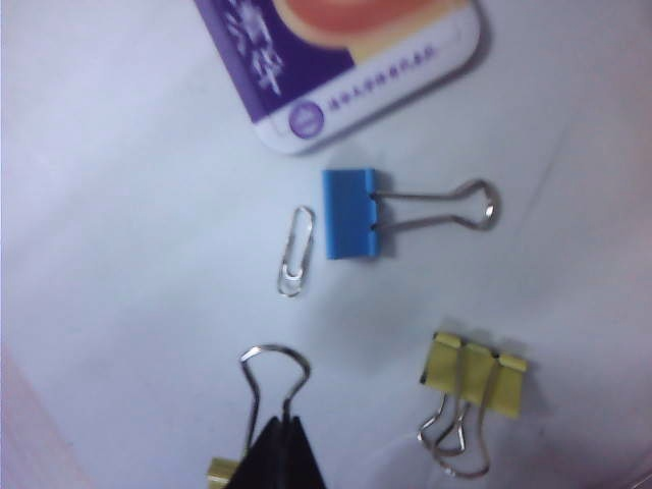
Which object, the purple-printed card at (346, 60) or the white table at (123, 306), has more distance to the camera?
the white table

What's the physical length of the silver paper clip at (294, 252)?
roughly 2.9 cm

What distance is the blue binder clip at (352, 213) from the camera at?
roughly 13.2 cm

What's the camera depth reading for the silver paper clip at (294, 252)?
roughly 14.4 cm

